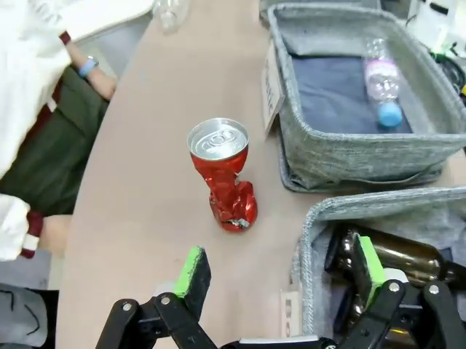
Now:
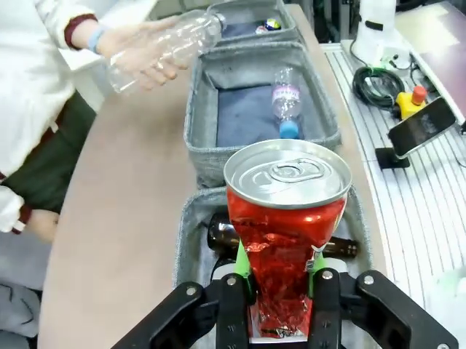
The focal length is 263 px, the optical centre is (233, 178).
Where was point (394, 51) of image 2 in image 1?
[454, 39]
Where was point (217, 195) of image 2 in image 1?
[350, 207]
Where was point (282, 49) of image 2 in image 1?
[368, 17]
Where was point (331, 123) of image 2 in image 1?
[458, 114]
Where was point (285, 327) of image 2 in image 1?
out of view
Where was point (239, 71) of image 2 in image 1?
[317, 36]
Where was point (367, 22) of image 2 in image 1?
[432, 4]
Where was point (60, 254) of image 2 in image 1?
[76, 274]
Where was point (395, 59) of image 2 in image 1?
[454, 47]
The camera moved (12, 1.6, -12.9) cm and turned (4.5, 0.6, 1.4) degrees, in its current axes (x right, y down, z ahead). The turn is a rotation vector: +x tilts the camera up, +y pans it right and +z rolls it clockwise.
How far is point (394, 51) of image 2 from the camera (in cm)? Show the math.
Match in image 1: (454, 39)
Lens distortion: too large to triangulate
Depth ~ 64.7 cm
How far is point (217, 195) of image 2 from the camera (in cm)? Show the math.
Match in image 1: (350, 207)
Lens distortion: too large to triangulate
Depth ~ 33.8 cm
